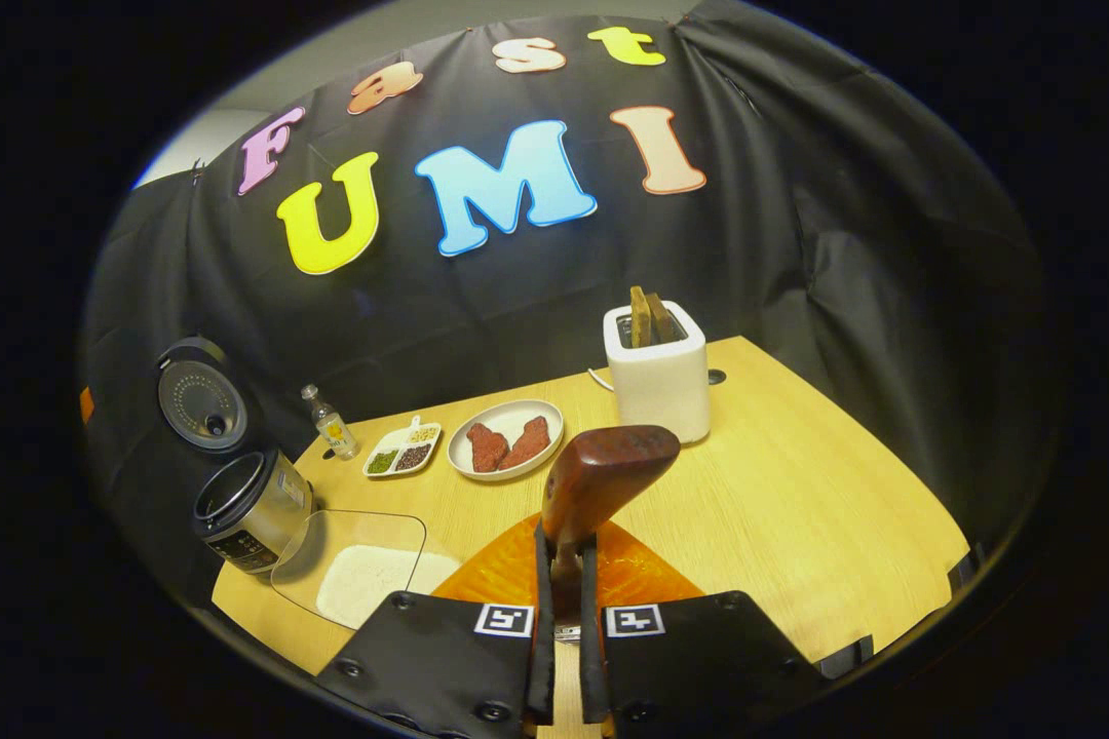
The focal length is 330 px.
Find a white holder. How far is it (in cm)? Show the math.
Pixel: (658, 376)
Edges: (612, 380), (708, 369)
Apparent size = sqrt((708 - 612)**2 + (380 - 369)**2) = 97 px
Real size ~ 11.5 cm
Distance from the camera = focal length * real size / apparent size = 330 * 11.5 / 97 = 39.1 cm
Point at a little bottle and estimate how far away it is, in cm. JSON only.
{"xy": [330, 421], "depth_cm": 54.8}
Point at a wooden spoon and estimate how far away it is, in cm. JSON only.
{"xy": [602, 477], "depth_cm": 7.7}
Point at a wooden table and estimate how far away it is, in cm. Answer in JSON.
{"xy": [811, 513], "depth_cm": 24.6}
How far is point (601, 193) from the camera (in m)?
0.61
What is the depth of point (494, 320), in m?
0.72
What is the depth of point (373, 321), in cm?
69.4
